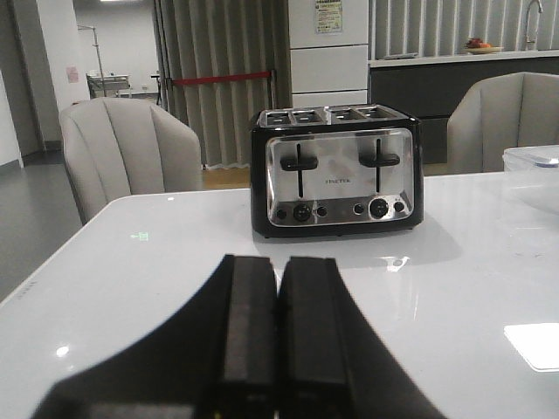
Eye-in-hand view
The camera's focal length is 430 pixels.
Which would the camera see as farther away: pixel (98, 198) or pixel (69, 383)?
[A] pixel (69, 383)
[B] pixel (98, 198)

B

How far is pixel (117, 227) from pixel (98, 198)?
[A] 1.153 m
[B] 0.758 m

B

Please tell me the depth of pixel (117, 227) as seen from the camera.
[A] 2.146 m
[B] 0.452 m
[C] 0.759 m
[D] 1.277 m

C

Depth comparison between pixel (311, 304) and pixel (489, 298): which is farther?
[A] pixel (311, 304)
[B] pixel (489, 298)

B

